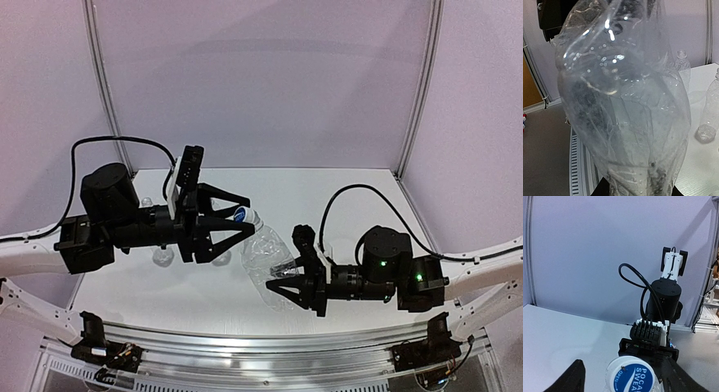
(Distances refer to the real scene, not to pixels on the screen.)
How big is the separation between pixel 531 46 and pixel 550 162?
0.516 meters

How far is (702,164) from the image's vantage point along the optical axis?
11.36 inches

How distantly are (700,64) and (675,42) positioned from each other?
248 mm

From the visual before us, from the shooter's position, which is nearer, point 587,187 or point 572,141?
point 587,187

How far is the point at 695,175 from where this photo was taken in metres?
0.271

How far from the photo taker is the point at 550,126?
0.538 m

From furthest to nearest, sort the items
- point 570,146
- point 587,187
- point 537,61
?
point 537,61
point 570,146
point 587,187

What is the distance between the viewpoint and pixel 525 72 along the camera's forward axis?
1.067m

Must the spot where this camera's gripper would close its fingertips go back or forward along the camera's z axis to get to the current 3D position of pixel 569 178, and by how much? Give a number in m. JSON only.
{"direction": "forward", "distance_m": 0.240}

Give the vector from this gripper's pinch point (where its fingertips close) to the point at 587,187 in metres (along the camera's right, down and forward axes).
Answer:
(-0.096, 0.179, 0.212)

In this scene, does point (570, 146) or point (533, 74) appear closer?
point (570, 146)

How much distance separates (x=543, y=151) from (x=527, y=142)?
0.403 ft

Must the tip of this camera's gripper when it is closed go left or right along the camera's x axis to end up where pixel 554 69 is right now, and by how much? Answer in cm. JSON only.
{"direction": "left", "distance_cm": 33.4}

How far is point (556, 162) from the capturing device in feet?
1.269

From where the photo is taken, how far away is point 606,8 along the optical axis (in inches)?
3.55

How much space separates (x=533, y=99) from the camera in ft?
4.001

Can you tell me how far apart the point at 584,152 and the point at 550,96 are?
430 millimetres

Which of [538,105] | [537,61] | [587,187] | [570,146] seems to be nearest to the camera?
[587,187]

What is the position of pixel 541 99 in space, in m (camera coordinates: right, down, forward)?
(-0.429, 0.005, 0.682)

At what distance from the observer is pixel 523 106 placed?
1.235m

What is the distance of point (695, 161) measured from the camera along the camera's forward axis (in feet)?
0.992

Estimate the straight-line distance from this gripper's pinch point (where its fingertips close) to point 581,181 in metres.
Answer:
0.309

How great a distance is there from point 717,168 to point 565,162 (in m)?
0.434

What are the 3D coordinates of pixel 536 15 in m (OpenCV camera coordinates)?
(-0.384, -0.366, 0.477)

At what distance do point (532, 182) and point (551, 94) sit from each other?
470 millimetres

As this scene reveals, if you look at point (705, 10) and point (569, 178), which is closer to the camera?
point (569, 178)

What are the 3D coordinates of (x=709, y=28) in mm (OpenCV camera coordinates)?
(529, -419, 656)
